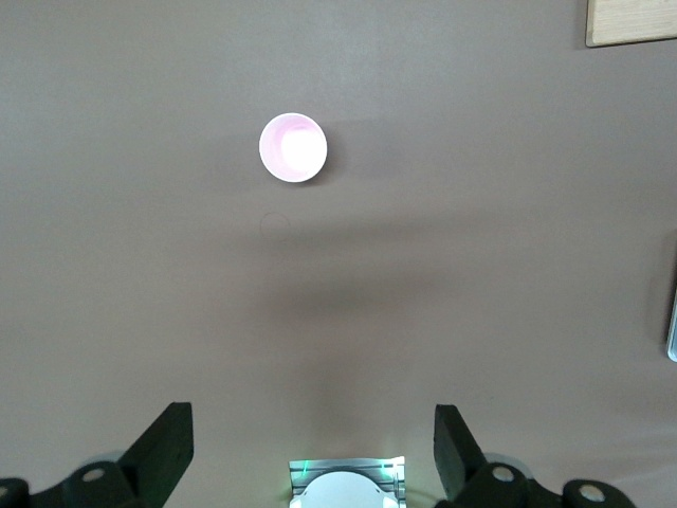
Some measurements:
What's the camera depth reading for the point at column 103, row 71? 519mm.
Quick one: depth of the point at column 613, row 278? 581mm.
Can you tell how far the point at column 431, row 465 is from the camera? 692mm.
